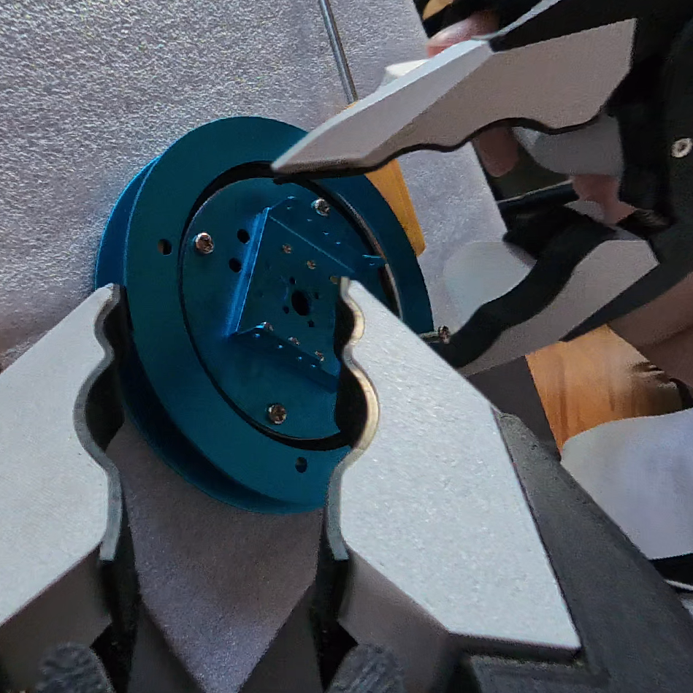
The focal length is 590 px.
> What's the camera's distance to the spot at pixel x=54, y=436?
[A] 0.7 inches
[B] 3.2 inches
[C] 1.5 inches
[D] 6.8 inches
B
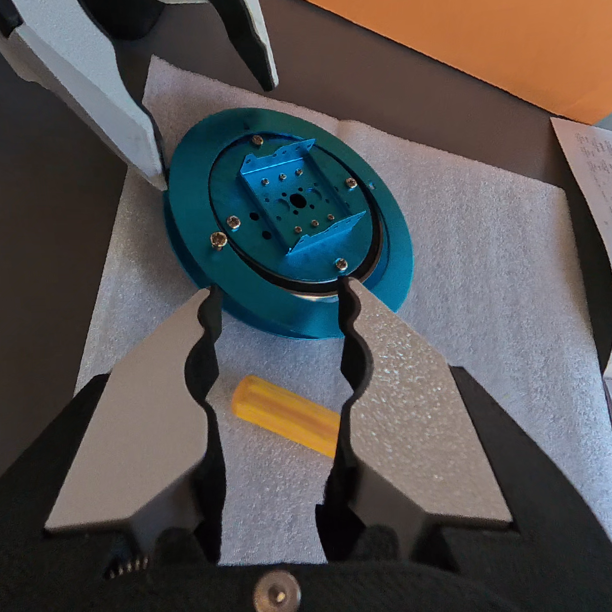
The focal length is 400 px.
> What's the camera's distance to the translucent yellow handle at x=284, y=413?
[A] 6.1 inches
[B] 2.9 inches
A
